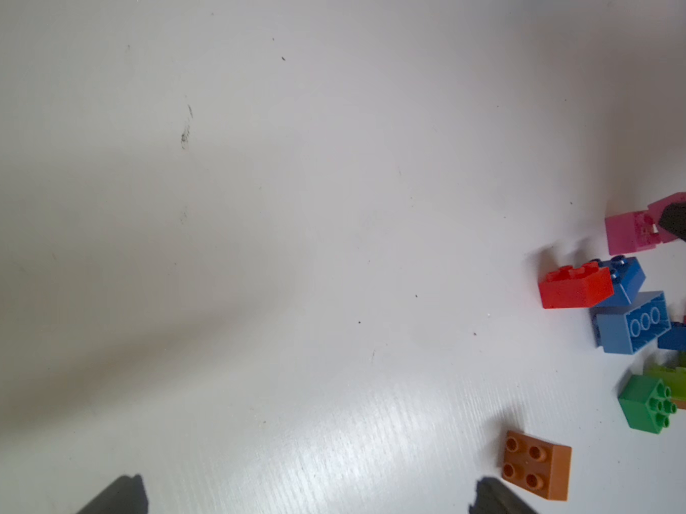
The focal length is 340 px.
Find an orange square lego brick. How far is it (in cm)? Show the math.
Location: (534, 460)
Endpoints: (529, 491), (543, 441)
Span in the image = sqrt((543 - 529)^2 + (491 - 441)^2) = 52 px
Real span: about 3.2 cm
Depth = focal length * real span / span in the image = 340 * 3.2 / 52 = 20.9 cm
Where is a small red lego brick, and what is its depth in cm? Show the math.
Location: (571, 287)
Endpoints: (573, 267), (579, 307)
Span in the image = sqrt((579 - 573)^2 + (307 - 267)^2) = 40 px
Real span: about 2.7 cm
Depth = focal length * real span / span in the image = 340 * 2.7 / 40 = 23.0 cm
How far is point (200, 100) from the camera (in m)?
0.167
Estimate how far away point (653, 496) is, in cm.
30.6
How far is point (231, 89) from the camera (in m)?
0.173
